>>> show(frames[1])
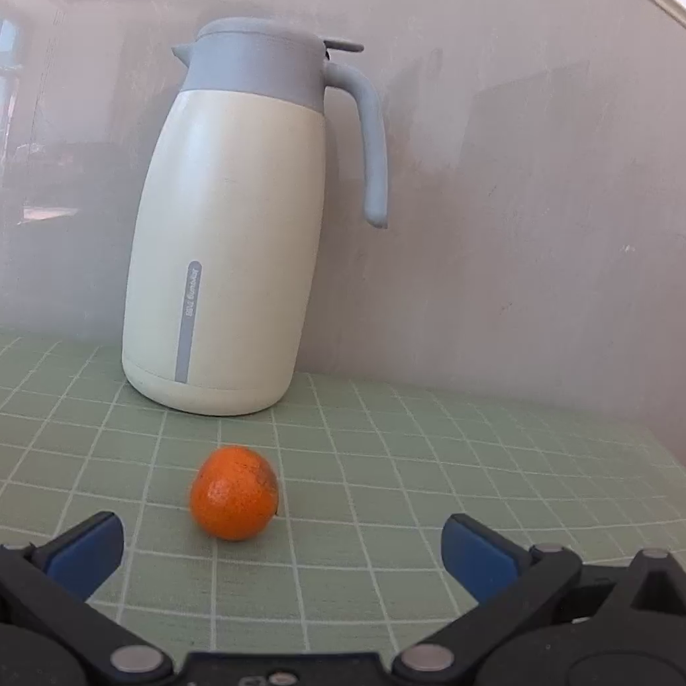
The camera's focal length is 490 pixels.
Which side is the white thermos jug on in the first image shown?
left
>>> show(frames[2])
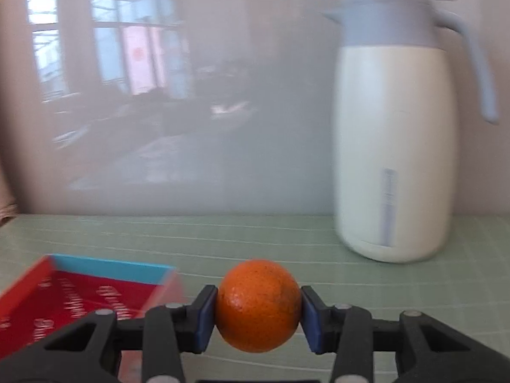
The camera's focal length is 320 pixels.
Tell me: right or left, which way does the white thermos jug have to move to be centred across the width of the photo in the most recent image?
left
